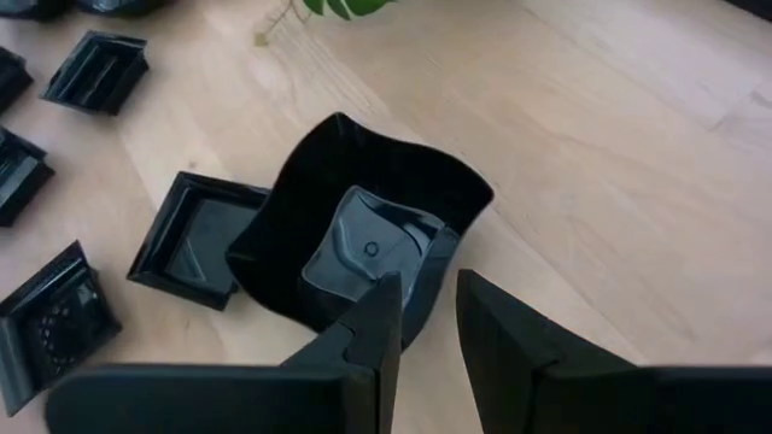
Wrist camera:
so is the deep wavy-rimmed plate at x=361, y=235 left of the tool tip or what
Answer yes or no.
Yes.

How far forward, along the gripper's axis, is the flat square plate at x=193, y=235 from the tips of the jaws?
0.100 m.

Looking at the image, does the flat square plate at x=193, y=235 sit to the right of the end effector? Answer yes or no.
No.

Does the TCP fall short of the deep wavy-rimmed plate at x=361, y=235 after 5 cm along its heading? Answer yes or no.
Yes.

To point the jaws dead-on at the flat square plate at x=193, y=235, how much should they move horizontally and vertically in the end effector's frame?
Left: 0.117 m; down: 0.027 m.

